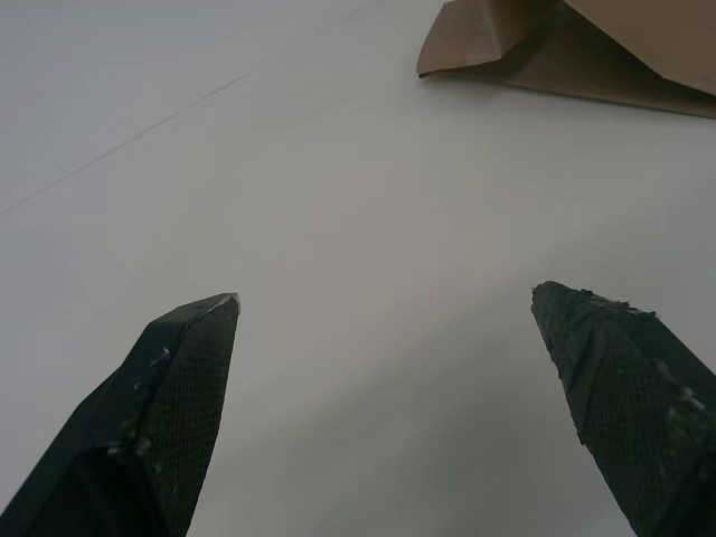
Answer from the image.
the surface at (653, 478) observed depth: 6.5 cm.
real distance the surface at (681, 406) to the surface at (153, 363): 7.5 cm.
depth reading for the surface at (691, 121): 21.0 cm.
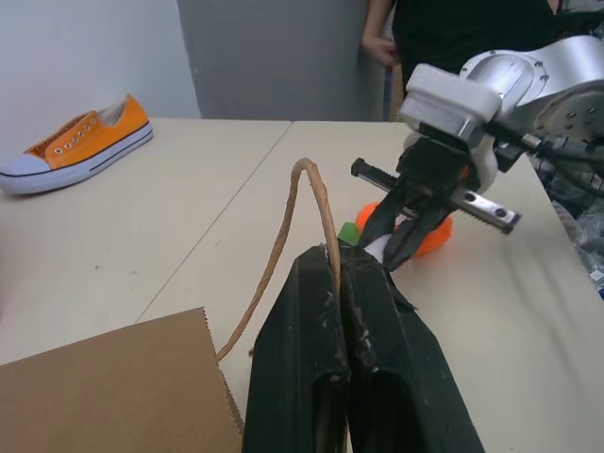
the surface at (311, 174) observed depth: 9.8 cm.
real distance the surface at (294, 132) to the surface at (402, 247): 48.8 cm.
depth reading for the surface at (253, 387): 6.0 cm.
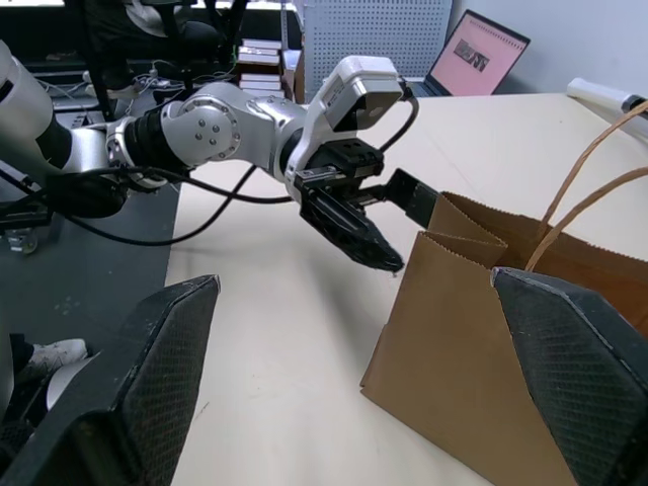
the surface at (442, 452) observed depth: 28.5 cm.
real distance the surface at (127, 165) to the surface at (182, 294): 31.2 cm.
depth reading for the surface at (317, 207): 26.4 cm.
